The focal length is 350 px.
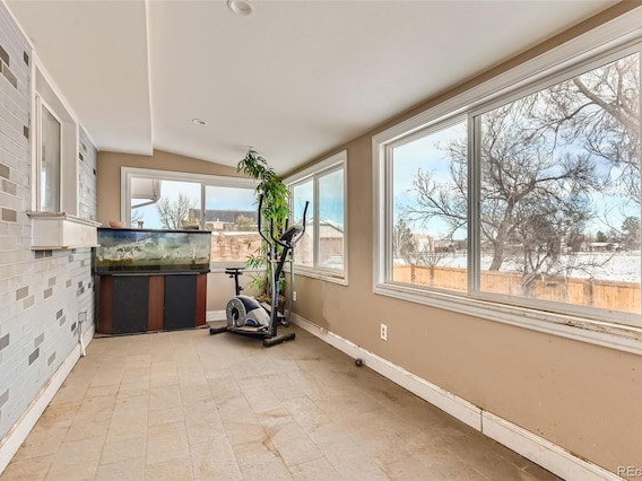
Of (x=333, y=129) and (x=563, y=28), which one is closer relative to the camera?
(x=563, y=28)

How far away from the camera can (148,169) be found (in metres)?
4.79

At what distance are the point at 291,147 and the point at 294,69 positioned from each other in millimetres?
1644

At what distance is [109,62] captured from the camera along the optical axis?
238cm

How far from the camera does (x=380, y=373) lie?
293 cm

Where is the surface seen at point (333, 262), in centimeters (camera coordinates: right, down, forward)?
(15, 26, 409)

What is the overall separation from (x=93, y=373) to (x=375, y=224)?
2.67 meters

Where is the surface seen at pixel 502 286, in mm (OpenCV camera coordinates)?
(1068, 270, 2058)

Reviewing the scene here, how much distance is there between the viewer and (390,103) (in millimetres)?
2645

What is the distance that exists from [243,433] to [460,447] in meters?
1.20

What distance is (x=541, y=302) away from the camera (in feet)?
6.02

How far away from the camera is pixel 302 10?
182 cm

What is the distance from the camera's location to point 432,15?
171 cm

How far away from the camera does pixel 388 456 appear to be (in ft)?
5.92

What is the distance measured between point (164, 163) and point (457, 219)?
160 inches

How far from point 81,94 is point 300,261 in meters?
3.02

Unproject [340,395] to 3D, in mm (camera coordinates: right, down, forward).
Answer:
(142, 1106, 2515)

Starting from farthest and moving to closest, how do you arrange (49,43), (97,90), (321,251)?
1. (321,251)
2. (97,90)
3. (49,43)

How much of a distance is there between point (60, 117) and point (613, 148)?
3.99 meters

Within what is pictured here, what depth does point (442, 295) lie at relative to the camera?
2.38 meters

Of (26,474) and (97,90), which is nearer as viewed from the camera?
(26,474)

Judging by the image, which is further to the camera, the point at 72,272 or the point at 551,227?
the point at 72,272

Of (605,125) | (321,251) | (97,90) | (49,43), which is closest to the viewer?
(605,125)
